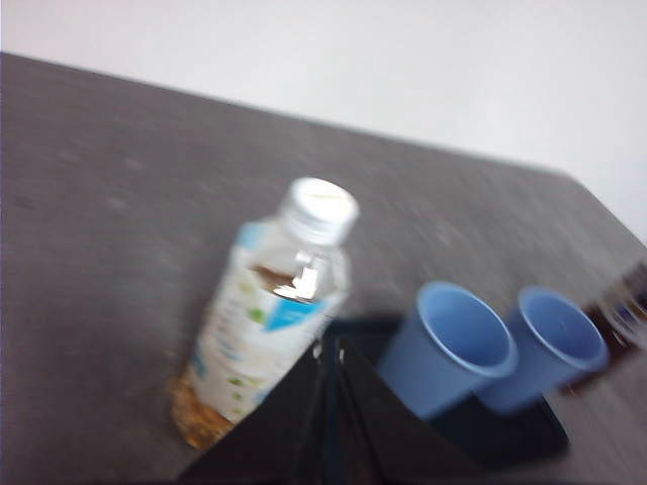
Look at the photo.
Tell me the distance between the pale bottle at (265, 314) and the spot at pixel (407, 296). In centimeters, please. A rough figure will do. 33
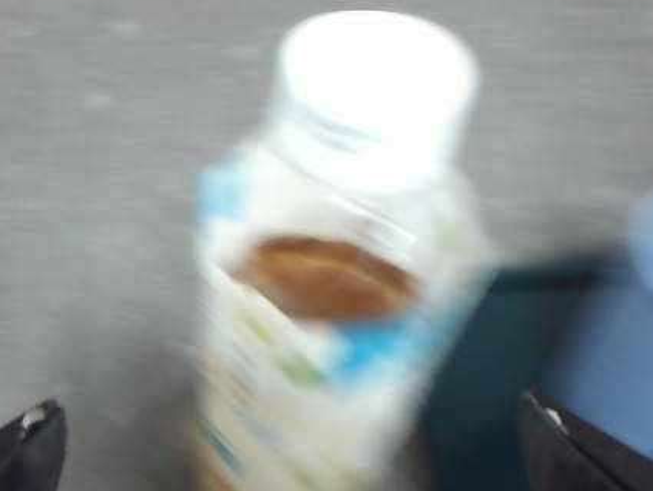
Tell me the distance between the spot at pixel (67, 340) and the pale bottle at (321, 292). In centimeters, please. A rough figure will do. 22
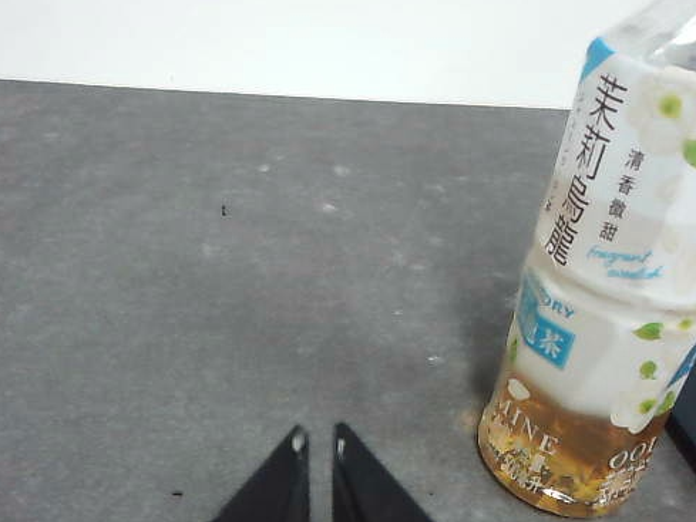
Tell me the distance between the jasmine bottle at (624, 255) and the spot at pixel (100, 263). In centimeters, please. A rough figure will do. 30
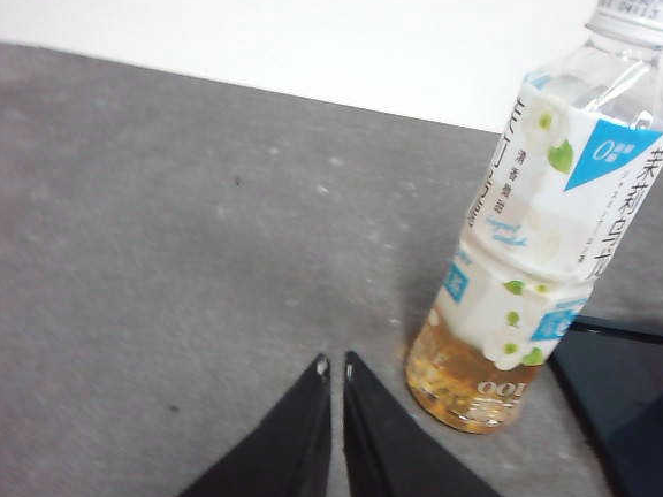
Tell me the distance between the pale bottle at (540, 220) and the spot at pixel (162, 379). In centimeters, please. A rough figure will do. 20
